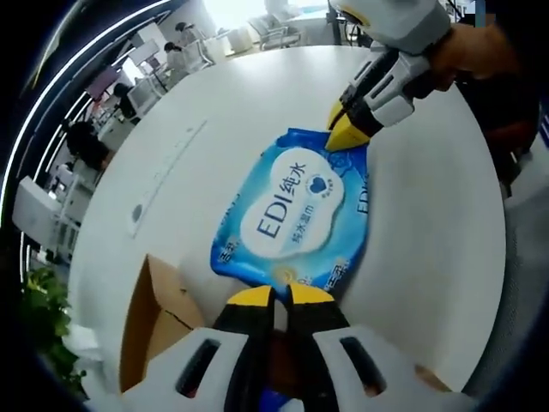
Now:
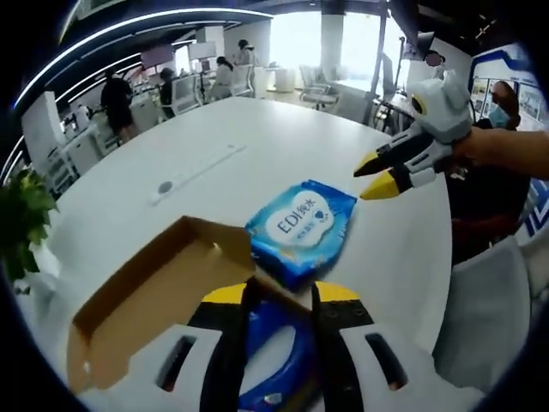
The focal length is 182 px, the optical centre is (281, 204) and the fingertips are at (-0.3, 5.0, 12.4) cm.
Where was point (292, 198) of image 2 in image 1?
[270, 171]
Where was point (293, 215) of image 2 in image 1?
[277, 202]
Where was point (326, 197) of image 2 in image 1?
[321, 150]
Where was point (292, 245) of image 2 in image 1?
[288, 257]
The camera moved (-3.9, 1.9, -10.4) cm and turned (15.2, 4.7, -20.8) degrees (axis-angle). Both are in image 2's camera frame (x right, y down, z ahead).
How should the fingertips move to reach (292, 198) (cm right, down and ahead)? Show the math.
Match in image 1: (270, 171)
Lens distortion: small
With the camera's turn undone = (270, 171) rotated by (-15.2, -4.7, 20.8) degrees = (259, 214)
Parallax in x = 259 - 292 = -33 px
Pixels from centre = 259 - 281 = -22 px
Depth = (focal length * move right - pixels from centre * move ahead) / parallax = (182 * (-3.9) - (-22) * (-10.4)) / (-33) = (-709.8 - 228.8) / (-33) = -938.6 / (-33) = 28.4 cm
Right of the camera = (x - centre x) * depth / focal length = (292 - 281) * 28.4 / 182 = 1.7 cm
Down from the camera = (y - centre y) * depth / focal length = (198 - 204) * 28.4 / 182 = -0.9 cm
Offset = (right, down, depth) - fingertips = (1.7, -0.9, 28.4) - (-0.3, 5.0, 12.4) = (2.0, -5.9, 16.0) cm
Would closing now pinch that exact spot? no
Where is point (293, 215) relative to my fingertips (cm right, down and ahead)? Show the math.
Match in image 1: (277, 202)
Lens distortion: small
With the camera's turn undone = (277, 202) rotated by (-15.2, -4.7, 20.8) degrees = (254, 246)
Parallax in x = 254 - 293 = -39 px
Pixels from centre = 254 - 281 = -27 px
Depth = (focal length * move right - pixels from centre * move ahead) / parallax = (182 * (-3.9) - (-27) * (-10.4)) / (-39) = (-709.8 - 280.8) / (-39) = -990.6 / (-39) = 25.4 cm
Right of the camera = (x - centre x) * depth / focal length = (293 - 281) * 25.4 / 182 = 1.7 cm
Down from the camera = (y - centre y) * depth / focal length = (215 - 204) * 25.4 / 182 = 1.5 cm
Offset = (right, down, depth) - fingertips = (1.7, 1.5, 25.4) - (-0.3, 5.0, 12.4) = (2.0, -3.5, 13.0) cm
Would closing now pinch that exact spot? no
